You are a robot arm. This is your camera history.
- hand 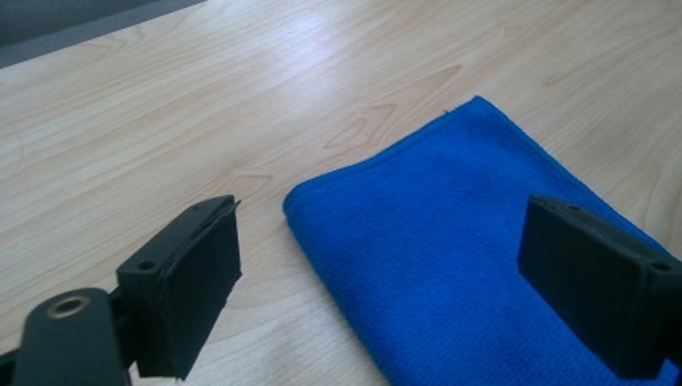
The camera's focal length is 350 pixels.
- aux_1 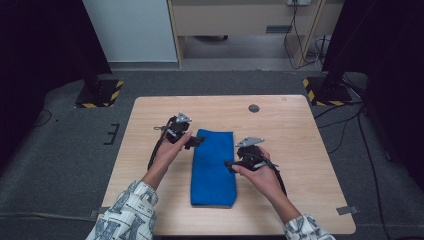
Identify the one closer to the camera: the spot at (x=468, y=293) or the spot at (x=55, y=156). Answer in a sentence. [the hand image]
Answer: The spot at (x=468, y=293) is closest.
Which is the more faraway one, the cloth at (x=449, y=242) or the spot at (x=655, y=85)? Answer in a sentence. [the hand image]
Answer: The spot at (x=655, y=85) lies farther out.
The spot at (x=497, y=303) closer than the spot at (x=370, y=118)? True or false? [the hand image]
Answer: True
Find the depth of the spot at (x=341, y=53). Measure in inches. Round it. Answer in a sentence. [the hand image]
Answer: The spot at (x=341, y=53) sits about 10 inches away.
